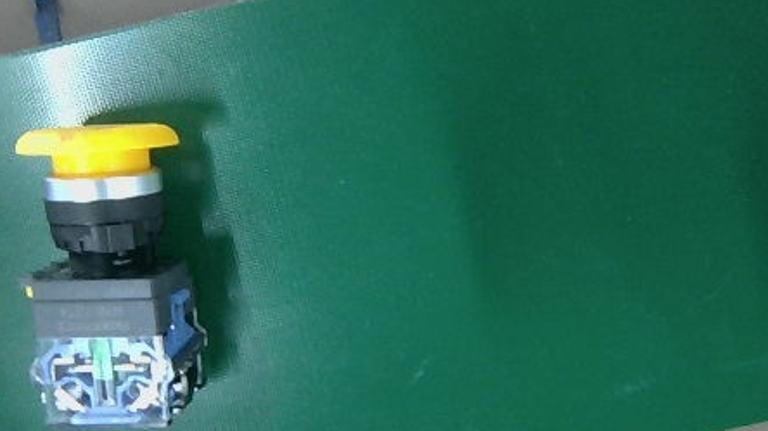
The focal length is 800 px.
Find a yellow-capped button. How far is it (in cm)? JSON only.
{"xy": [92, 149], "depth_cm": 21.0}
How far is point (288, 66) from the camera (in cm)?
22.9
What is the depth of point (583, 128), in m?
0.229
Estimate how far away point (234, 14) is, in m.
0.227
